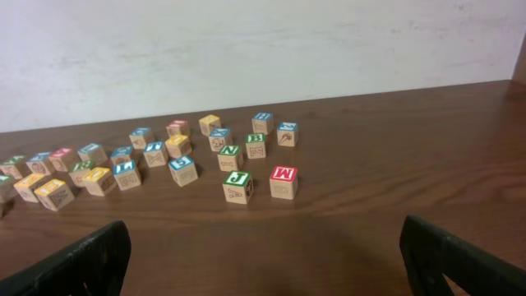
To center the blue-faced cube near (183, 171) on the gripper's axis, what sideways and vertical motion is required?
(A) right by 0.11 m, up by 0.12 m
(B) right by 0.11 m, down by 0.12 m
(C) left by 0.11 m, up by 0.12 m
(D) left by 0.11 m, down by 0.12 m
D
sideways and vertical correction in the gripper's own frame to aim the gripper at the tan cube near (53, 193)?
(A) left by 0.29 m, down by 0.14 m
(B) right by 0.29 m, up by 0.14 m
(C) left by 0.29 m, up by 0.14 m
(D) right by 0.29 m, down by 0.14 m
A
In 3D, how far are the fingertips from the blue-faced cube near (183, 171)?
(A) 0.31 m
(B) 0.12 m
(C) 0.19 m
A
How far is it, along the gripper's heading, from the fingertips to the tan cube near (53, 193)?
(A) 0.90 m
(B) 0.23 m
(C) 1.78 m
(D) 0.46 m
B
